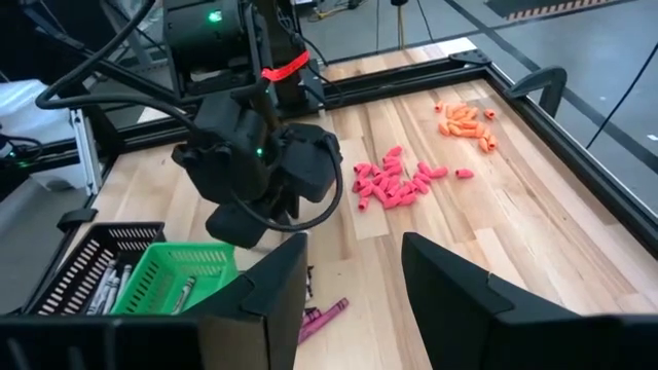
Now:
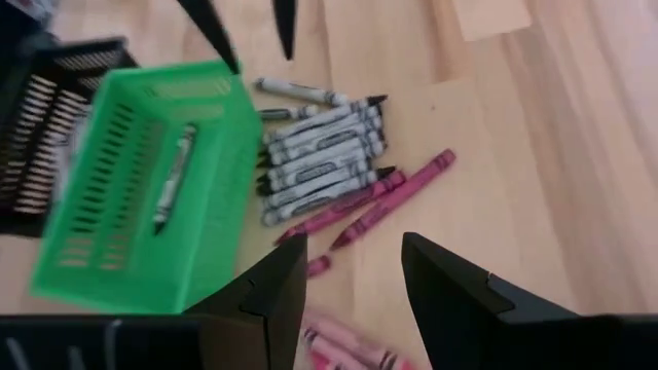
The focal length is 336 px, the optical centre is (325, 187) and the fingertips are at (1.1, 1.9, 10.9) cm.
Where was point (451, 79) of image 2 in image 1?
[349, 258]
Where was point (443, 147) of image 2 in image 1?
[342, 296]
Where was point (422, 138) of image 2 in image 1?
[331, 290]
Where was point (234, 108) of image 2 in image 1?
[228, 270]
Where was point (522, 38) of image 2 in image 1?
[384, 239]
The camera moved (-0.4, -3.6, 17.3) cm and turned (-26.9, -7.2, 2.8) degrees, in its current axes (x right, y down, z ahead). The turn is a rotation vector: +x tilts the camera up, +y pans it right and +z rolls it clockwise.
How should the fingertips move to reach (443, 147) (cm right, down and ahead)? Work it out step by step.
Same point in image 1: (342, 296)
Lens distortion: small
Corrected for the turn = (342, 296) rotated by (26.9, 7.2, -2.8) degrees = (386, 132)
Disparity in x = 386 - 443 = -57 px
Pixels from centre = 386 - 325 = 61 px
Depth = (focal length · move right - pixels from centre · move ahead) / disparity = (336 · (-0.4) - 61 · 17.3) / (-57) = (-134.4 - 1055.3) / (-57) = -1189.7 / (-57) = 20.9 cm
Right of the camera = (x - centre x) · depth / focal length = (443 - 325) · 20.9 / 336 = 7.3 cm
Down from the camera = (y - centre y) · depth / focal length = (147 - 187) · 20.9 / 336 = -2.5 cm
From the fingertips = (right, down, depth) - fingertips = (7.3, -2.5, 20.9) - (1.1, 1.9, 10.9) = (6.2, -4.4, 10.0) cm
Between the fingers? no
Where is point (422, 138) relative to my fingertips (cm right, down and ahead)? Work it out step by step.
Same point in image 1: (331, 290)
Lens distortion: small
Corrected for the turn = (331, 290) rotated by (26.9, 7.2, -2.8) degrees = (375, 127)
Disparity in x = 375 - 422 = -47 px
Pixels from centre = 375 - 325 = 50 px
Depth = (focal length · move right - pixels from centre · move ahead) / disparity = (336 · (-0.4) - 50 · 17.3) / (-47) = (-134.4 - 865) / (-47) = -999.4 / (-47) = 21.3 cm
Right of the camera = (x - centre x) · depth / focal length = (422 - 325) · 21.3 / 336 = 6.1 cm
Down from the camera = (y - centre y) · depth / focal length = (138 - 187) · 21.3 / 336 = -3.1 cm
From the fingertips = (right, down, depth) - fingertips = (6.1, -3.1, 21.3) - (1.1, 1.9, 10.9) = (5.0, -5.0, 10.4) cm
Between the fingers? no
